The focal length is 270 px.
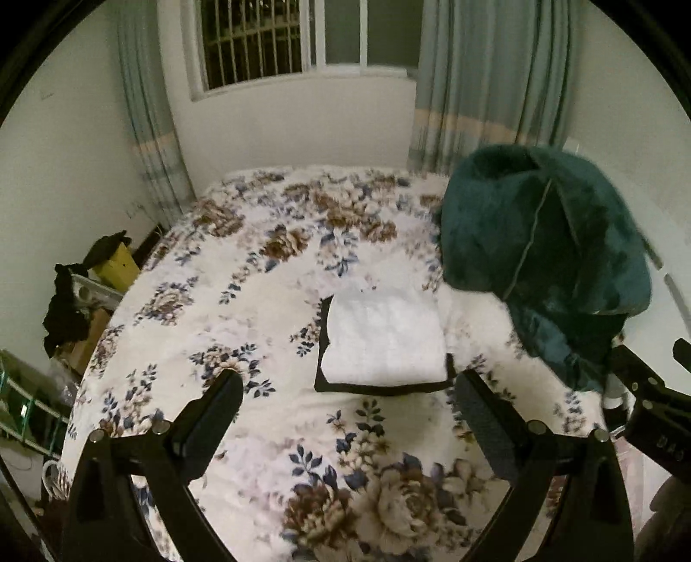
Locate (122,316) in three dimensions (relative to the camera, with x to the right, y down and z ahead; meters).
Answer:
(-0.752, 0.074, 0.664)

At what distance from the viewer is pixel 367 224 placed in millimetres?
879

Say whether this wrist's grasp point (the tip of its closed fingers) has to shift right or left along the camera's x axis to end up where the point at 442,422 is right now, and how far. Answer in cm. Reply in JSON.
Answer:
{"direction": "right", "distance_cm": 20.2}

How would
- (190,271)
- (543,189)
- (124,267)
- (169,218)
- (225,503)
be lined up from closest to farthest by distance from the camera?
(225,503) → (543,189) → (190,271) → (124,267) → (169,218)

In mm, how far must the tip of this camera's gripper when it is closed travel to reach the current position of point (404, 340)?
399

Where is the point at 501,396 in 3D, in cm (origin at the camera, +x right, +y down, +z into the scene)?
(36.0, 23.5, 50.7)

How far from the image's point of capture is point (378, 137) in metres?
1.245

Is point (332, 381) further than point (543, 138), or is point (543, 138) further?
point (543, 138)

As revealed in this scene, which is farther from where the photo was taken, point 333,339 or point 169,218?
point 169,218

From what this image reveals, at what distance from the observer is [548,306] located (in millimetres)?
572

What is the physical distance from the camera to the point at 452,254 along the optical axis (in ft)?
2.188

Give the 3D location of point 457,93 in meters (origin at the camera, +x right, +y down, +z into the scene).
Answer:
(0.532, -0.958, 0.922)

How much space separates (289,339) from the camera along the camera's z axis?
24.05 inches

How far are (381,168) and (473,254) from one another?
29.25 inches

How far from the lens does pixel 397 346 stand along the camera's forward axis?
50.4 centimetres

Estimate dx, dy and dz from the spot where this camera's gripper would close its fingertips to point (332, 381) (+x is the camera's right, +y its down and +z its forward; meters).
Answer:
(-0.025, 0.131, 0.359)

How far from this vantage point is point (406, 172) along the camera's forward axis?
1.144 m

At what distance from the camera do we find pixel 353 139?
4.182 ft

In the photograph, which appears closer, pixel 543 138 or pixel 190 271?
pixel 190 271

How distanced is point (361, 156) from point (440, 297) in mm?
1028

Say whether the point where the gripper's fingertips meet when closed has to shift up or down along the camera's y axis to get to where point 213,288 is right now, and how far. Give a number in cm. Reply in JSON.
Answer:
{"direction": "up", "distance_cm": 5.3}

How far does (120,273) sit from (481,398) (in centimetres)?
172.3

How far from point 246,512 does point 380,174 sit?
1.275 m

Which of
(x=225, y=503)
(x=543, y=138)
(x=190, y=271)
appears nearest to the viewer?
(x=225, y=503)

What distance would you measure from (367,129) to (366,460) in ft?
4.685

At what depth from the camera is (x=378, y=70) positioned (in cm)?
101.1

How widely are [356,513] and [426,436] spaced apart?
8.19 inches
